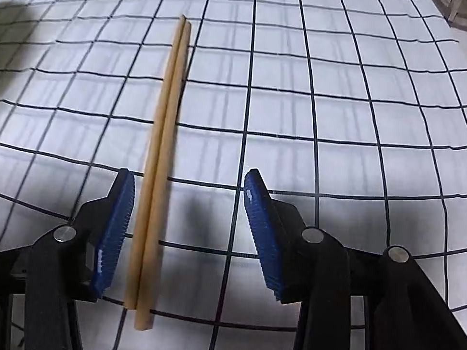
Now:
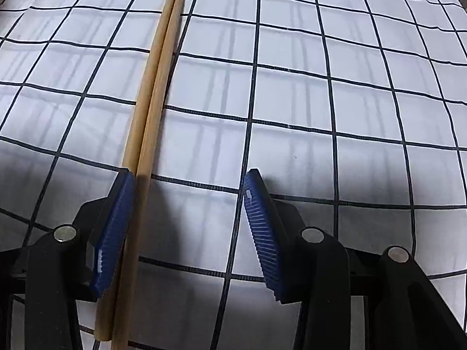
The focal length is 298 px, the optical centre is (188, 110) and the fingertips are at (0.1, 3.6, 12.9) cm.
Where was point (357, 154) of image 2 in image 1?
[338, 156]
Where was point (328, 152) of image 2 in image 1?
[312, 157]
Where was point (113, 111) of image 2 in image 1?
[135, 129]
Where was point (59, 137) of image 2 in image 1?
[91, 151]
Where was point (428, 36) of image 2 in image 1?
[407, 49]
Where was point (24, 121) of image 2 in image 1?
[60, 138]
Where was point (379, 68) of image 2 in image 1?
[358, 82]
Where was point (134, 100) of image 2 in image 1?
[152, 120]
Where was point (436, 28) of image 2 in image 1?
[416, 40]
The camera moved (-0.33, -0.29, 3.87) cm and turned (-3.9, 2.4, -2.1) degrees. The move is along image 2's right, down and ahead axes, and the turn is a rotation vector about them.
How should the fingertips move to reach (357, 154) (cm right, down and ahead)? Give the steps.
In image 1: (338, 156)
Lens distortion: too large to triangulate
Depth ≈ 13.8 cm
Right of the camera ≈ 8.9 cm
Down from the camera ≈ 2.3 cm
Offset = (right, down, depth) − fingertips = (8.9, 2.3, 13.8) − (0.1, 3.6, 12.9) = (8.8, -1.3, 0.9) cm
Between the fingers? no
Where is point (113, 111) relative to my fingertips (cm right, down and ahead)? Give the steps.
In image 1: (135, 129)
Lens distortion: small
Without the rotation = (135, 129) rotated by (3.9, -2.4, 2.1) degrees = (122, 107)
Disparity in x = 122 − 113 = 9 px, too small to triangulate
Depth ≈ 15.8 cm
Right of the camera = (x − centre x) × depth / focal length = (113 − 188) × 15.8 / 298 = -4.0 cm
Down from the camera = (y − centre y) × depth / focal length = (111 − 110) × 15.8 / 298 = 0.1 cm
Offset = (right, down, depth) − fingertips = (-4.0, 0.1, 15.8) − (0.1, 3.6, 12.9) = (-4.1, -3.5, 2.9) cm
Between the fingers? no
